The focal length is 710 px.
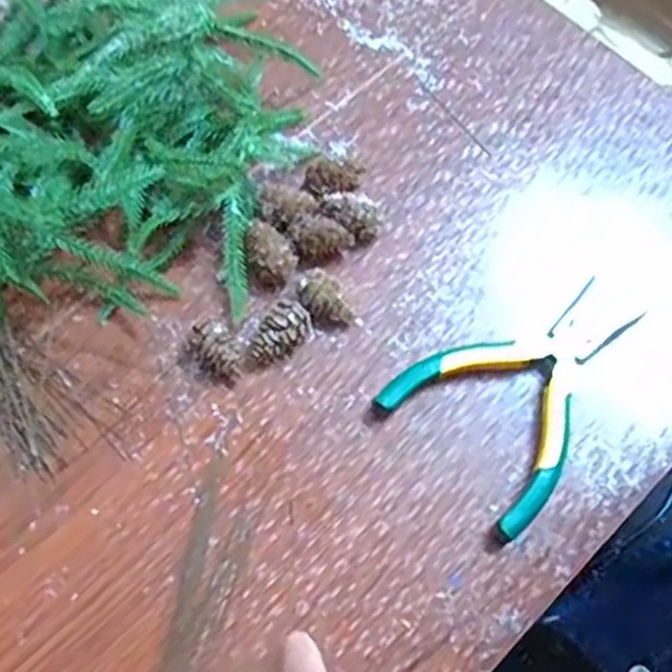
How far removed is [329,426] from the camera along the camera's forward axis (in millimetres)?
381

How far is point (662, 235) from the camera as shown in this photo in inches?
17.00

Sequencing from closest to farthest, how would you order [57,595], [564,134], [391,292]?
1. [57,595]
2. [391,292]
3. [564,134]

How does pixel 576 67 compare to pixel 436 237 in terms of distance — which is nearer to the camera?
pixel 436 237

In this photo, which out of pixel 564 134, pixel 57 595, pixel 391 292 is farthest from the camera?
pixel 564 134

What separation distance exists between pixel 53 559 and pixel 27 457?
0.178ft

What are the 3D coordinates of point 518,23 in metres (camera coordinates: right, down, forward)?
(0.123, -0.212, 0.483)

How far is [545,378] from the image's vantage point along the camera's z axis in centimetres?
38.3

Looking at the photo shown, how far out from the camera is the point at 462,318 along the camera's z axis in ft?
1.324

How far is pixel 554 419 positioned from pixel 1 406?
0.959ft

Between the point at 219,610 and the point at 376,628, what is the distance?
76 millimetres

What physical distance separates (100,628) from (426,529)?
16.6 centimetres

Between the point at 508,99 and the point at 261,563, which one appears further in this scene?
the point at 508,99

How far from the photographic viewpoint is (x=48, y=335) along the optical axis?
39.7 cm

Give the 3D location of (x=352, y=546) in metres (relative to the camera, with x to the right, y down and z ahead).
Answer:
(0.008, 0.106, 0.359)

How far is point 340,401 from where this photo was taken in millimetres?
385

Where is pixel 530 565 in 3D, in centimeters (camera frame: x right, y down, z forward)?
(9.6, 11.4, 35.4)

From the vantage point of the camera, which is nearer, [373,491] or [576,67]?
[373,491]

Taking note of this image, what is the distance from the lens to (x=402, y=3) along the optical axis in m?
0.487

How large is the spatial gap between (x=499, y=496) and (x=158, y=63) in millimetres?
293

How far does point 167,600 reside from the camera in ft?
1.138

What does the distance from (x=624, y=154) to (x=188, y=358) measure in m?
0.296

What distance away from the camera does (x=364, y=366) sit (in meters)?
0.392
